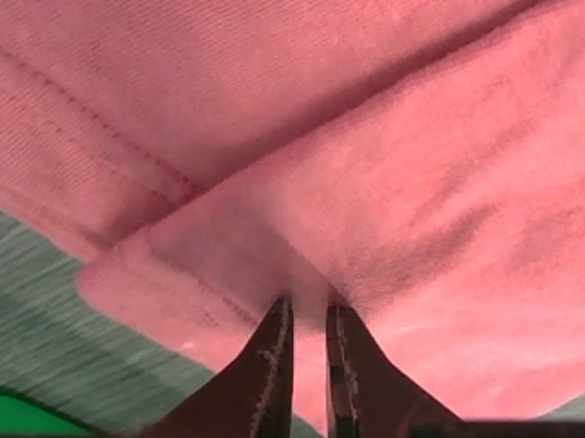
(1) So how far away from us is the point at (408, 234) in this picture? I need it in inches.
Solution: 5.4 inches from the camera.
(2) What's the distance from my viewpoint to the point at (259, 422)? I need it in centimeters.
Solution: I'd say 8.3 centimeters.
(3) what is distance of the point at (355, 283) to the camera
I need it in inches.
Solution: Looks like 5.8 inches.
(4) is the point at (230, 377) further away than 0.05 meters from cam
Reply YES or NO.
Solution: YES.
